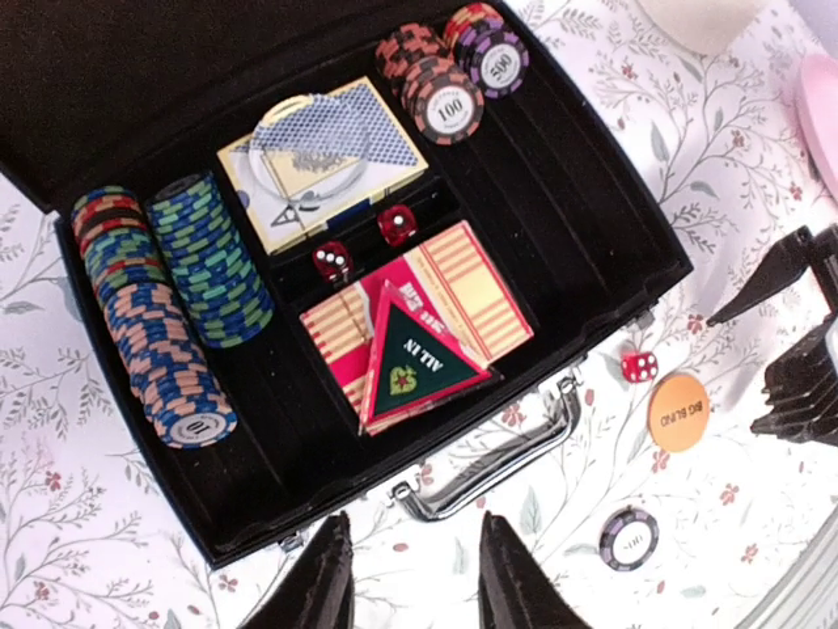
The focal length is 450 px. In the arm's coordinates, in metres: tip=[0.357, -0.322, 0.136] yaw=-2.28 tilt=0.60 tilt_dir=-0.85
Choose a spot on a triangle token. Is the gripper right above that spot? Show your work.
Triangle token: at (420, 366)
Going straight down, the gripper lands at: (396, 460)
Gap right in the image ≈ 0.012 m
Gap up in the image ≈ 0.041 m
Image right, in the arm's axes = (cos(yaw), sin(yaw)) = (cos(-2.28), sin(-2.28)) = (-0.651, -0.759)
Image up, in the arm's axes = (-sin(yaw), cos(yaw)) = (0.759, -0.651)
Move = gap right × image right + gap up × image up = 0.012 × (-0.651, -0.759) + 0.041 × (0.759, -0.651) = (0.023, -0.036) m
New position = tip + move = (0.357, -0.322) + (0.023, -0.036) = (0.380, -0.358) m
Distance to move = √(0.023² + (-0.036)²) = 0.043 m
Lined up (within 0.02 m)? 0.043 ≥ 0.02, so no
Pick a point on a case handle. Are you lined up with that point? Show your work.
Case handle: at (492, 468)
Going straight down, the gripper lands at: (396, 460)
Gap right in the image ≈ 0.052 m
Gap up in the image ≈ -0.012 m
Image right, in the arm's axes = (cos(yaw), sin(yaw)) = (cos(-2.28), sin(-2.28)) = (-0.651, -0.759)
Image up, in the arm's axes = (-sin(yaw), cos(yaw)) = (0.759, -0.651)
Move = gap right × image right + gap up × image up = 0.052 × (-0.651, -0.759) + (-0.012) × (0.759, -0.651) = (-0.043, -0.032) m
New position = tip + move = (0.357, -0.322) + (-0.043, -0.032) = (0.314, -0.354) m
Distance to move = √((-0.043)² + (-0.032)²) = 0.054 m
Lined up (within 0.02 m)? 0.054 ≥ 0.02, so no
